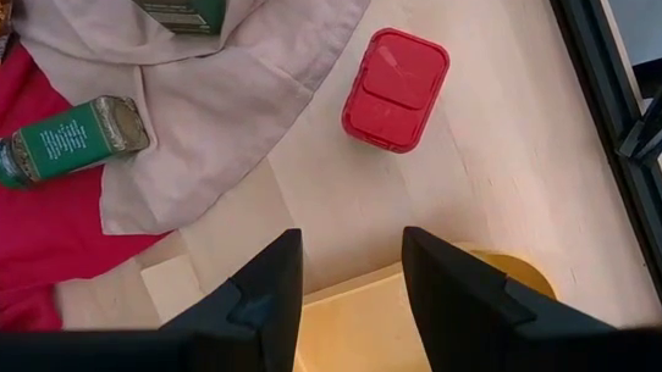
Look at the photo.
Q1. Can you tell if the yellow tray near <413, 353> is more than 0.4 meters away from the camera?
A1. no

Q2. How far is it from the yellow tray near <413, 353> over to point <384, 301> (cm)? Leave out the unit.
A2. 5.0

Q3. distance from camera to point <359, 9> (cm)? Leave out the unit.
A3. 31.2

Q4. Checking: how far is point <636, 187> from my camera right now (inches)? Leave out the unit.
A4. 12.1

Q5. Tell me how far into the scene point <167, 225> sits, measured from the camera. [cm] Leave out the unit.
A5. 31.5

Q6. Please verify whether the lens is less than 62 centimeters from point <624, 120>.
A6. yes

